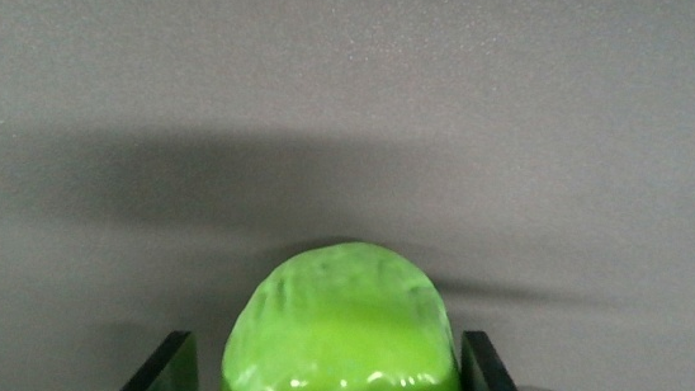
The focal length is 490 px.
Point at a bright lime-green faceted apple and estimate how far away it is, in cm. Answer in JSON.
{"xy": [340, 389], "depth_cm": 11.3}
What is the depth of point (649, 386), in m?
0.18
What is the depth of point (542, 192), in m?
0.17
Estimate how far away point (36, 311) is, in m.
0.17
